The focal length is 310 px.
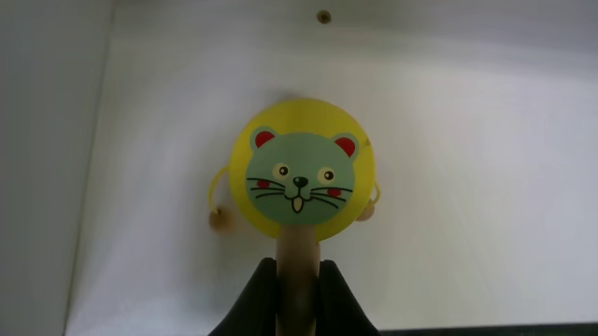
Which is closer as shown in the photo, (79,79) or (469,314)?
(79,79)

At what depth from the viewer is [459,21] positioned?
0.600ft

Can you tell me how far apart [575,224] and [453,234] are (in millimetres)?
79

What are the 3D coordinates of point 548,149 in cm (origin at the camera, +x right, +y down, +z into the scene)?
(14.9, -1.3, 18.0)

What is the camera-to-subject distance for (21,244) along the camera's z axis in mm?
105

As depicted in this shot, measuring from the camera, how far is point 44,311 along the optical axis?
0.117 m

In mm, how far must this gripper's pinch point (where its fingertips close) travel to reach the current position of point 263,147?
41

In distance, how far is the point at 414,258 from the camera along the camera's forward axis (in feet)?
0.513

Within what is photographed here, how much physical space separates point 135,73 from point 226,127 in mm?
51

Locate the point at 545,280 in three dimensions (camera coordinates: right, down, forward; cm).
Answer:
(13.6, 6.0, 16.7)

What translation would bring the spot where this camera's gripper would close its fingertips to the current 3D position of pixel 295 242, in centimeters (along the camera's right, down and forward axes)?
(-0.1, -0.7, 0.1)

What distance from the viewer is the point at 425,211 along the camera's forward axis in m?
0.161

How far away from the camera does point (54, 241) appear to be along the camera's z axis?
12.1cm

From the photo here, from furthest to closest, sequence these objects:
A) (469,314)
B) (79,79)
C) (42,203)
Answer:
(469,314)
(79,79)
(42,203)

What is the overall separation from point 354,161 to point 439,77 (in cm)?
10.4

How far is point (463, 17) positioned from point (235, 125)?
152 millimetres

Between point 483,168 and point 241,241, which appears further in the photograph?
point 483,168

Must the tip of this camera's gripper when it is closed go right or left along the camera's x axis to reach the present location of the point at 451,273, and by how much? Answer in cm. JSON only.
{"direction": "right", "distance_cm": 8.0}

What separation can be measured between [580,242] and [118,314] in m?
0.244

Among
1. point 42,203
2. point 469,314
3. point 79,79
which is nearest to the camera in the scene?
point 42,203

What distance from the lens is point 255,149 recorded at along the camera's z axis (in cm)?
10.8

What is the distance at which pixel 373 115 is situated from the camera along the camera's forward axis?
165mm

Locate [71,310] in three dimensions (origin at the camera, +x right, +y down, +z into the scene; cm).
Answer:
(-9.5, 5.9, 12.8)

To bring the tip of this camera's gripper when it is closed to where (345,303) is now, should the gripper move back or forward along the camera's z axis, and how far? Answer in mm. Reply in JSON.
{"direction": "back", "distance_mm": 26}

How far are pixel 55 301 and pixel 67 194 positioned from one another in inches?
1.69

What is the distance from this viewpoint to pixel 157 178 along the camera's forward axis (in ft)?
0.464

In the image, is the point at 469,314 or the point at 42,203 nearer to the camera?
the point at 42,203
